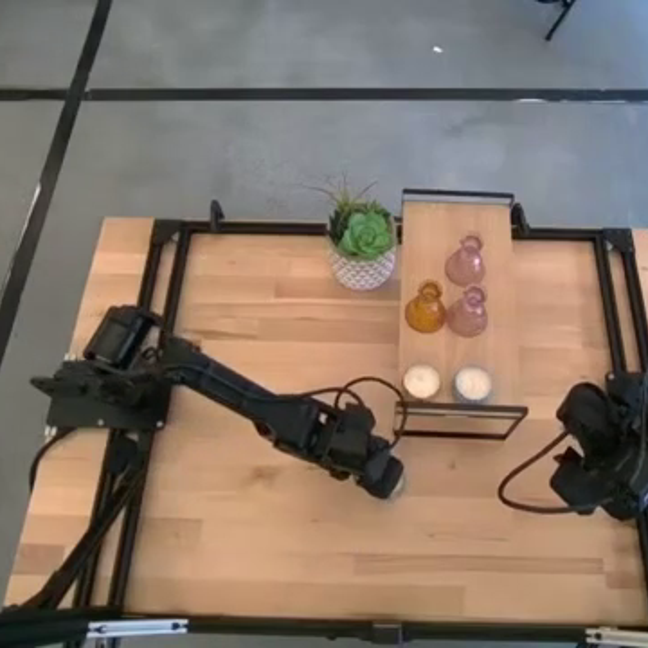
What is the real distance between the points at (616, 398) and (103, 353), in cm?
63.9
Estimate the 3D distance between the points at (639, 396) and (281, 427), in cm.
46.8
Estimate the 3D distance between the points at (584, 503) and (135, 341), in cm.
57.3
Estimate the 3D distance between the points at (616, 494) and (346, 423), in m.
0.436
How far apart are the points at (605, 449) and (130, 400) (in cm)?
69.9
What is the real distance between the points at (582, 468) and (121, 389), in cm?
67.8
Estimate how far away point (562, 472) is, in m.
0.689
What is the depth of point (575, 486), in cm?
68.0
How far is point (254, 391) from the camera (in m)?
0.738
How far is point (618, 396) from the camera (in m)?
0.738
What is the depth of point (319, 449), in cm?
78.6
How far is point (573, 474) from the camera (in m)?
0.684
